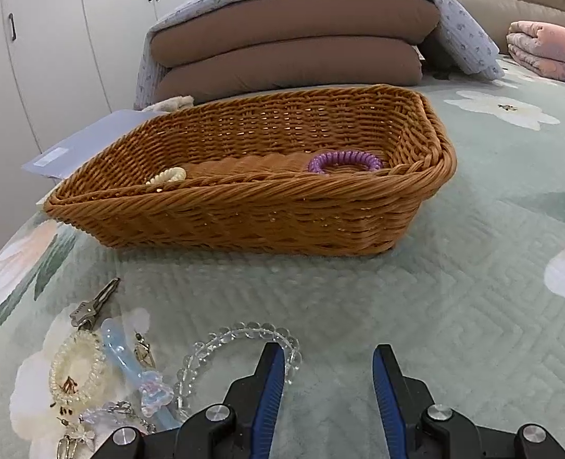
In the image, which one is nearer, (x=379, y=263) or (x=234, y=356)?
(x=234, y=356)

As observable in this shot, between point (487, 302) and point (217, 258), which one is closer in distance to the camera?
point (487, 302)

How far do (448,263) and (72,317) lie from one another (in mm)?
253

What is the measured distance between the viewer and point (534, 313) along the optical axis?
0.393ft

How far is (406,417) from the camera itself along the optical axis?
0.067 meters

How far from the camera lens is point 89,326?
18.1 cm

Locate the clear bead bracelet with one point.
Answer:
(237,341)

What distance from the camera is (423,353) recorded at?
0.122m

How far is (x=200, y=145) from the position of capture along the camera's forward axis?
32.6 cm

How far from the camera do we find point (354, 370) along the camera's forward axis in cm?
12.4

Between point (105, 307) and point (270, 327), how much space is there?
12.4cm

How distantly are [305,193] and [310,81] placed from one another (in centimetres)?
55.7

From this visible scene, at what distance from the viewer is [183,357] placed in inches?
5.84

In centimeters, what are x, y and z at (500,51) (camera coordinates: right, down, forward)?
(100.5, -93.1, 112.2)

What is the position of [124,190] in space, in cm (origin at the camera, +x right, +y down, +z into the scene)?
(-9.3, -2.5, 17.1)

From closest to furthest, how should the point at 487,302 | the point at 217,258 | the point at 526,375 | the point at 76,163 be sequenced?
the point at 526,375 → the point at 487,302 → the point at 217,258 → the point at 76,163

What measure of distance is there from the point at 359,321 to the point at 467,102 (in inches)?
18.04

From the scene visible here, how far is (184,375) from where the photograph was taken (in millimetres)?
140
